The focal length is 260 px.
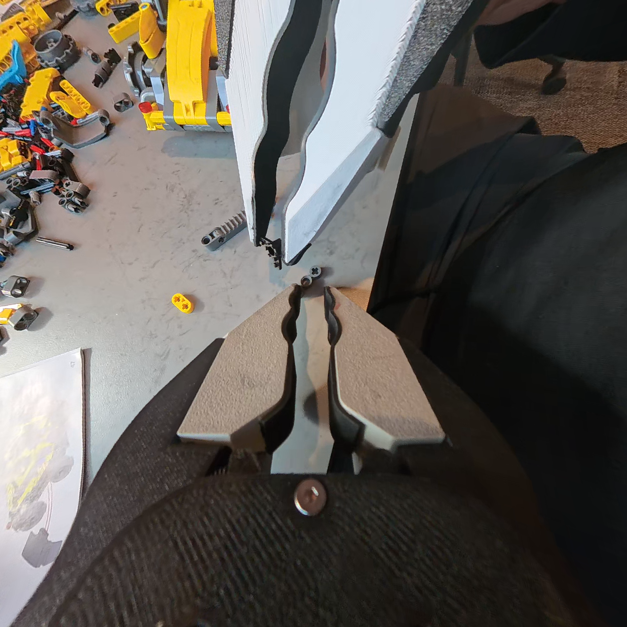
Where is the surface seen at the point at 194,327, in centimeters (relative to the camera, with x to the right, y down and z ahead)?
(-7.4, 0.9, 16.2)

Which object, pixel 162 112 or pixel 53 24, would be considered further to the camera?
pixel 53 24

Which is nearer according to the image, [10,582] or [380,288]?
[10,582]

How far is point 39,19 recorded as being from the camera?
0.26 metres

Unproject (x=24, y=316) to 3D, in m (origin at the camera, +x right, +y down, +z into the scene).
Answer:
(-0.194, 0.002, 0.176)

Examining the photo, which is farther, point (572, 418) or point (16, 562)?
point (16, 562)

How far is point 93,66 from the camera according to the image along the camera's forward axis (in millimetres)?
252

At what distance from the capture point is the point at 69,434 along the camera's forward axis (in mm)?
155

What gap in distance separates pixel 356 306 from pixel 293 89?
0.318 feet

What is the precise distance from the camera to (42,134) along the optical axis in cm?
22.7

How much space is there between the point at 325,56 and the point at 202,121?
9.8cm

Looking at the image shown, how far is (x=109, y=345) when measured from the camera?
0.17 metres

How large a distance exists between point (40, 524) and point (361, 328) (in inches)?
7.80

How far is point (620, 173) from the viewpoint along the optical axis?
0.12 metres

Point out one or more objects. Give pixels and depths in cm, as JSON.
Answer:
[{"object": "worktop", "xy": [142, 271], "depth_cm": 18.0}]

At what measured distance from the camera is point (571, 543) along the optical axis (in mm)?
101

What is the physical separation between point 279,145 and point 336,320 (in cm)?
7.8

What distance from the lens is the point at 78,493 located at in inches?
5.61
